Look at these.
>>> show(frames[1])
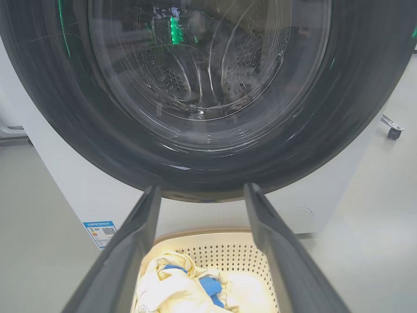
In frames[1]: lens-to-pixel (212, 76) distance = 35.6 cm.
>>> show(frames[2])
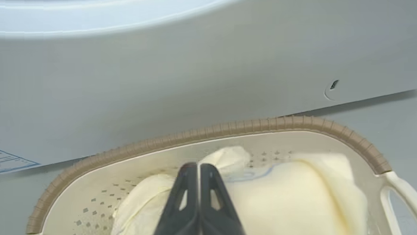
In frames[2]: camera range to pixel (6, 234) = 38.5 cm.
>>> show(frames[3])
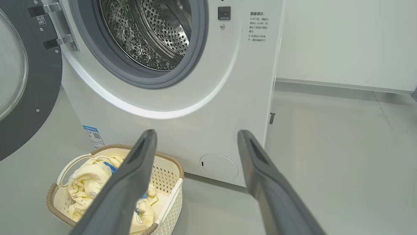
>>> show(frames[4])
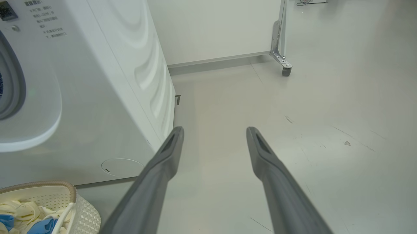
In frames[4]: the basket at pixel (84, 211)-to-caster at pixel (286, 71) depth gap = 45.5 cm.
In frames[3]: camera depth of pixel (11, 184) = 63.0 cm.
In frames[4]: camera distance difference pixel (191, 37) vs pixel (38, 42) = 58.1 cm.
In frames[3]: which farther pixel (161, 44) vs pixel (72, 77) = Pixel (161, 44).
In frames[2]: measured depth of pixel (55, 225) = 23.3 cm.
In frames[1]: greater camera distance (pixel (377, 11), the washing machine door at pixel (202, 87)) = The washing machine door at pixel (202, 87).
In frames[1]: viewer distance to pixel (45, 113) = 27.9 cm.
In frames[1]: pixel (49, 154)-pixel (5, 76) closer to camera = Pixel (5, 76).
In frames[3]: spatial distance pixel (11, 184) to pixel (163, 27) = 77.2 cm.
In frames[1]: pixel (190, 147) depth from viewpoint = 35.8 cm.
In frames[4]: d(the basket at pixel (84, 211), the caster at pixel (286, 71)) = 96.8 cm.
